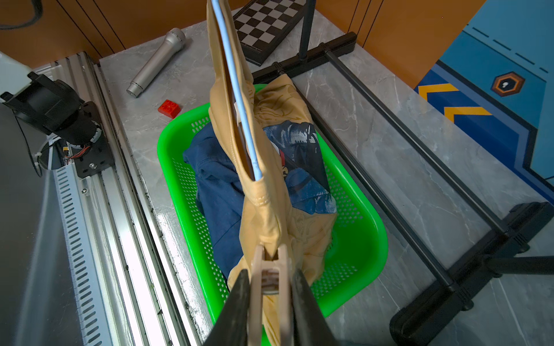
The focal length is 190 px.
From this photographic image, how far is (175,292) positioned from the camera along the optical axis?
34.2 cm

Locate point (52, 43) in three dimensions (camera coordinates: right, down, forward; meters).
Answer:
(-0.609, -0.326, 0.537)

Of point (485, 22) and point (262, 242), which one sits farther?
point (485, 22)

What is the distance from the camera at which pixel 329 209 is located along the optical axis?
31.2 centimetres

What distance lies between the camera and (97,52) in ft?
1.985

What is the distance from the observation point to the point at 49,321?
1.048ft

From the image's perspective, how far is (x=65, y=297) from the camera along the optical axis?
1.095 feet

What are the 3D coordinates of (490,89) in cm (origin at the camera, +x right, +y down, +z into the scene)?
(47.8, -16.1, 42.1)

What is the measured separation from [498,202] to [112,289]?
76.9 centimetres

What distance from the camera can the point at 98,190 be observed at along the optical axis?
1.340ft

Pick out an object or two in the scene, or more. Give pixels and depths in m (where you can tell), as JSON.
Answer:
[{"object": "green basket", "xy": [168, 143], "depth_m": 0.348}, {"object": "blue hanger", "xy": [239, 104]}]

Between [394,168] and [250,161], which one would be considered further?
[394,168]

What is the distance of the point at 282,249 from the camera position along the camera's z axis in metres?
0.110

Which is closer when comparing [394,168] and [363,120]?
[394,168]

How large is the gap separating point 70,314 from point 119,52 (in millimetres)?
625

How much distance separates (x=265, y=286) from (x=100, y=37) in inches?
32.36

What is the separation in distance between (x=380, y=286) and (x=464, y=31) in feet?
1.717

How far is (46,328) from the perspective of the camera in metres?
0.315
